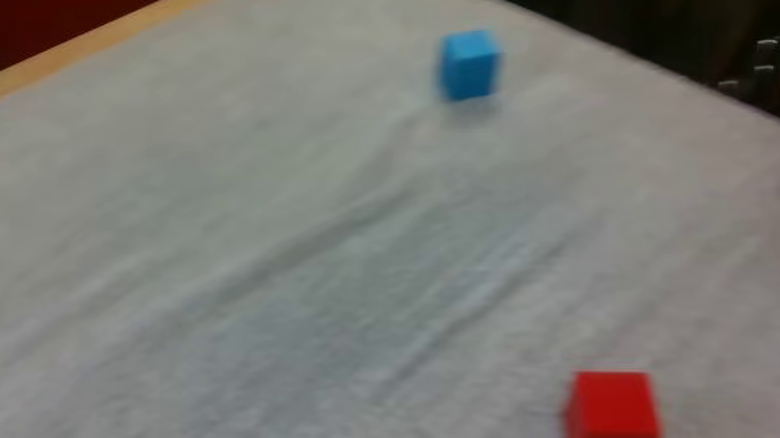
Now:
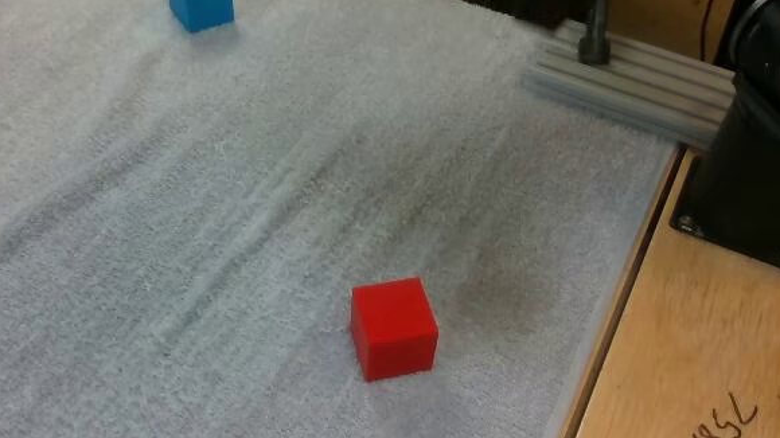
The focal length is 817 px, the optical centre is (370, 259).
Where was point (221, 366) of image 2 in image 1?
[428, 424]
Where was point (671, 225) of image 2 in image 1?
out of view
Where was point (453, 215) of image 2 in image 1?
[691, 317]
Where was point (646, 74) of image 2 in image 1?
out of view
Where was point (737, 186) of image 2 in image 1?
out of view
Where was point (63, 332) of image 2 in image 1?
[292, 363]
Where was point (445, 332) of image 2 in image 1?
[665, 436]
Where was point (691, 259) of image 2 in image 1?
out of view
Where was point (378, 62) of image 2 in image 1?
[630, 149]
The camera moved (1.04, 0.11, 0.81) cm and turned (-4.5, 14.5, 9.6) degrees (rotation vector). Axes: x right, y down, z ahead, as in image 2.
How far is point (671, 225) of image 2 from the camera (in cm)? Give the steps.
Match in image 1: out of view, so can't triangulate
Depth by eye ≈ 53.0 cm
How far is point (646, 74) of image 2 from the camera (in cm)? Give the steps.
Match in image 1: out of view, so can't triangulate
Depth by eye ≈ 61.7 cm
